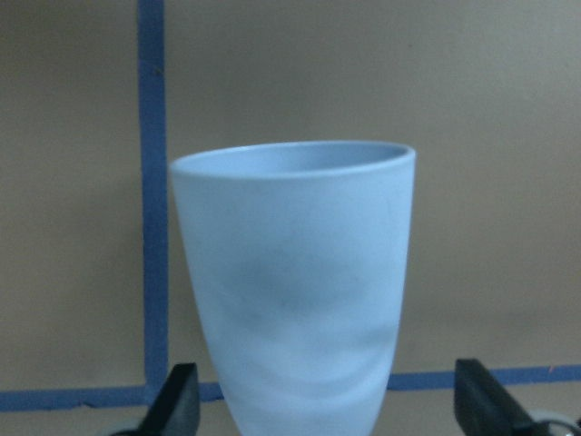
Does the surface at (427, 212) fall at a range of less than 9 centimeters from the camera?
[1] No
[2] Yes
1
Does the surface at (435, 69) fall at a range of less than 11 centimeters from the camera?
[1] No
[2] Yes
1
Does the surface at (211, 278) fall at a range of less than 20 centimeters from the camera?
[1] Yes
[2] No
1
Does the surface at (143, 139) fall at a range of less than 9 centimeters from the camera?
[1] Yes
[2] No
2
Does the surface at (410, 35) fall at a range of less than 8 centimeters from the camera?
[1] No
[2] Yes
1
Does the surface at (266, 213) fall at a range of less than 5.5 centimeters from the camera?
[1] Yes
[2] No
2
